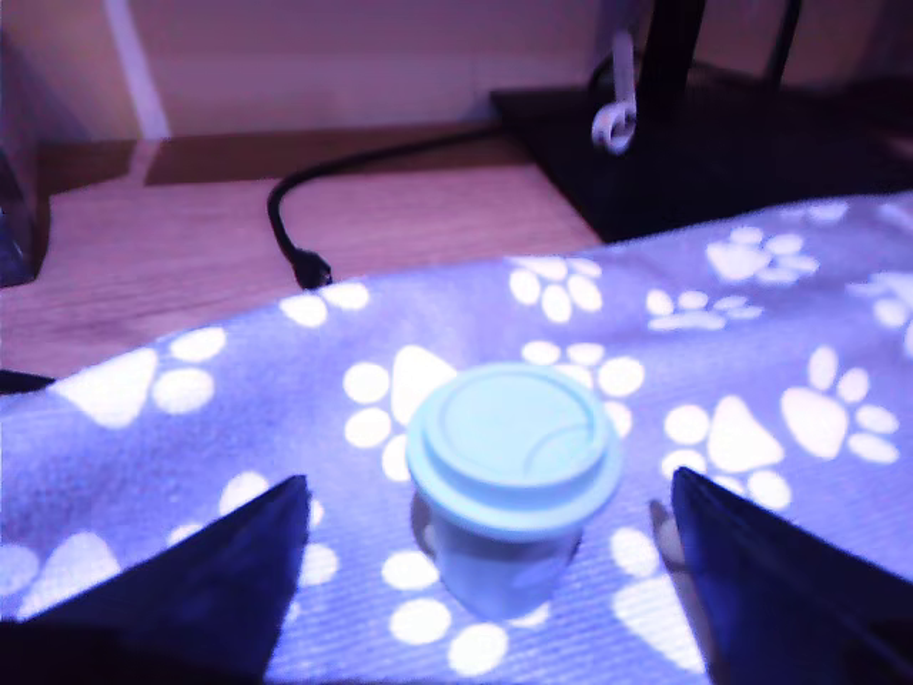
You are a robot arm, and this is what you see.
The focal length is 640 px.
Between the paw-print table cloth and the cup, which is at greater depth? Return JSON.
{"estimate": "paw-print table cloth"}
distance the paw-print table cloth located at (743, 346) and the cup located at (511, 445)
I need it in meters. Return JSON.
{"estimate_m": 0.095}
What's the cup's width in meters? Return JSON.
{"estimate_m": 0.032}
